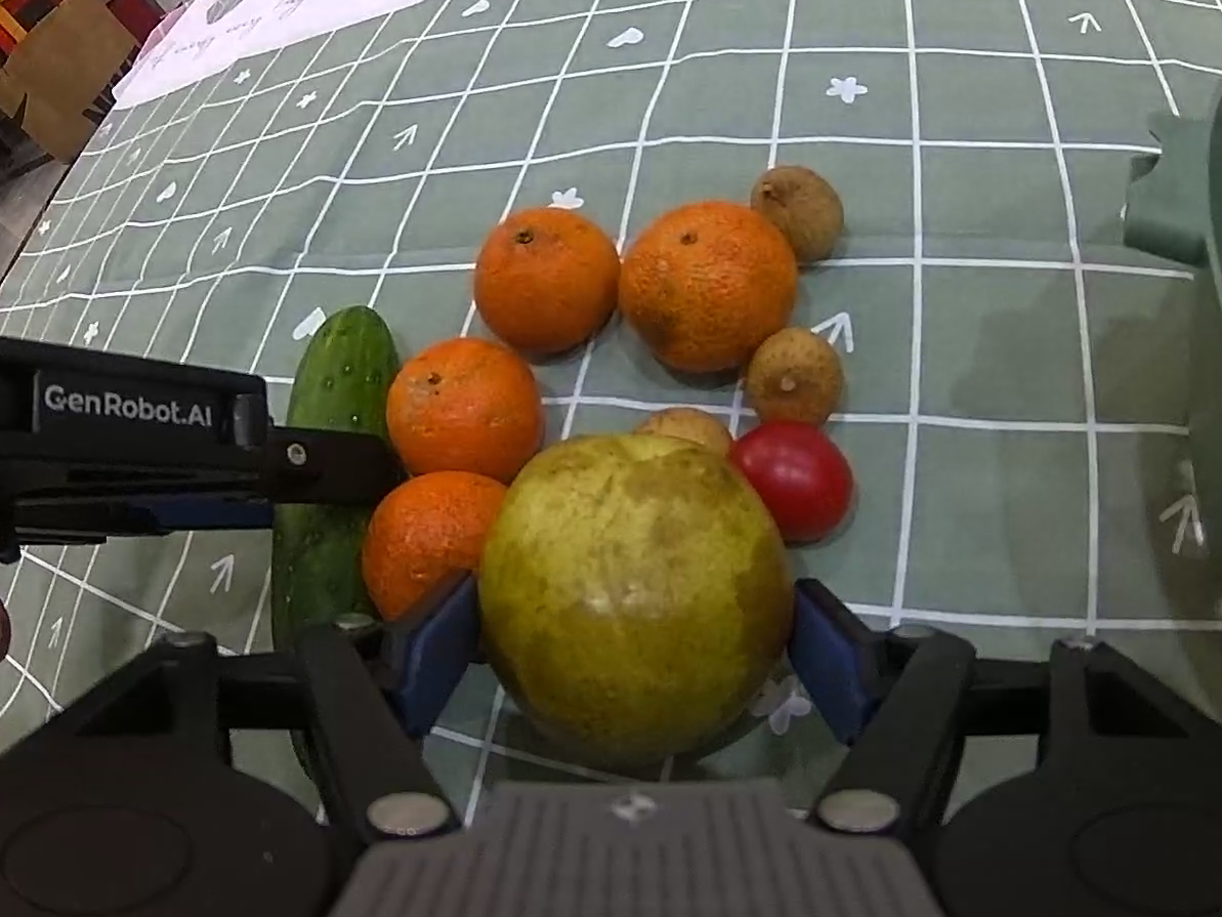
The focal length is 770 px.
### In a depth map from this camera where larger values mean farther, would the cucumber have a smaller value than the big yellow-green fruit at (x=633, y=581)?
No.

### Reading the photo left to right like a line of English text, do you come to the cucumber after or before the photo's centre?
Before.

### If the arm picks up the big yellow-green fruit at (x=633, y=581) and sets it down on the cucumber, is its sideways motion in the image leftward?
Yes.

